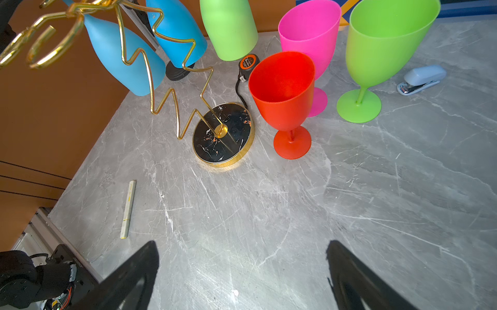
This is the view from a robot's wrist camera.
If the tape measure located at (248, 63) were slid straight toward the stapler located at (420, 79), would it move right or left across the image?
1) right 2) left
1)
Would the stapler located at (420, 79) need a longer hook than the tape measure located at (248, 63) to pull it in to the camera?
1) yes 2) no
2)
If you cut the photo in half but wanted to keep the stapler located at (420, 79), which half would you keep, right or left?
1) left 2) right
2)
